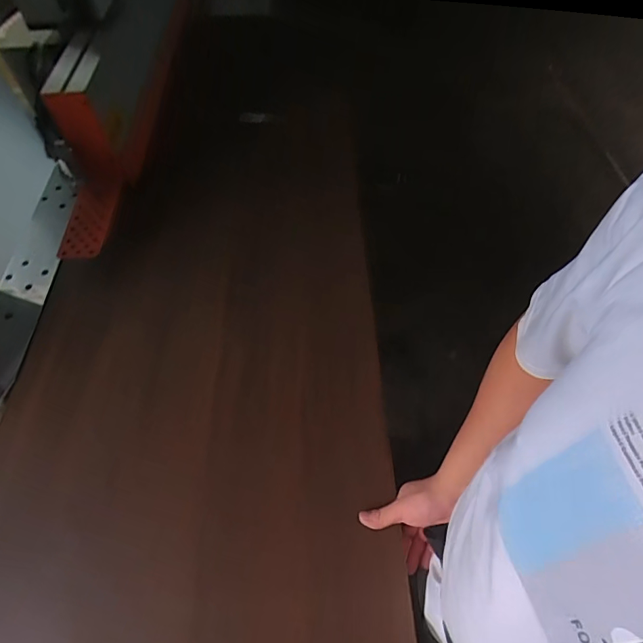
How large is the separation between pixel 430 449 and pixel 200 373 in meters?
0.425

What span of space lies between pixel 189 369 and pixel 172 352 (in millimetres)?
49

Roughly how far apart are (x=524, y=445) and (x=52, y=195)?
0.992m

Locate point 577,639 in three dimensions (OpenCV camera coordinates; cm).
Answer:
(14.0, 17.4, 24.0)

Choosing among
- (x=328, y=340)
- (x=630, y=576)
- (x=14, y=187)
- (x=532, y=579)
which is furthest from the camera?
(x=14, y=187)

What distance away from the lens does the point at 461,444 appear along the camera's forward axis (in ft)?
1.752

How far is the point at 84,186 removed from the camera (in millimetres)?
821

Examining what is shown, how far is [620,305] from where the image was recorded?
258 millimetres

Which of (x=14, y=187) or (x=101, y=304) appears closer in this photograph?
(x=101, y=304)

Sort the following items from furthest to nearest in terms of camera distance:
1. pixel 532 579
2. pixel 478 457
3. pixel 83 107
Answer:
pixel 83 107 > pixel 478 457 > pixel 532 579

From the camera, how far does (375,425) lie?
2.184 feet

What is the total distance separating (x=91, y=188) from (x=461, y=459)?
79.3cm

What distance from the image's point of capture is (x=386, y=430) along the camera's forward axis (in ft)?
2.178

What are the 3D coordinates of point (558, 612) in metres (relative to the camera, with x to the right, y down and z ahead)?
(0.136, 0.167, 0.251)

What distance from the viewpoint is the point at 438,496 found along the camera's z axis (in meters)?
0.531

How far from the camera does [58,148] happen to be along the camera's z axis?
2.618ft

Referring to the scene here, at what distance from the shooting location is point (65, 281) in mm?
795

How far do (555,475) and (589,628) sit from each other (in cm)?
7.7

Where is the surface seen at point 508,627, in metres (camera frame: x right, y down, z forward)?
(0.125, 0.204, 0.293)

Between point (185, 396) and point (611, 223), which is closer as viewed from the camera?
point (611, 223)

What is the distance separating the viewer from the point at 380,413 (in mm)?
658

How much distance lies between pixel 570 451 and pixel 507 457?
5.7 cm
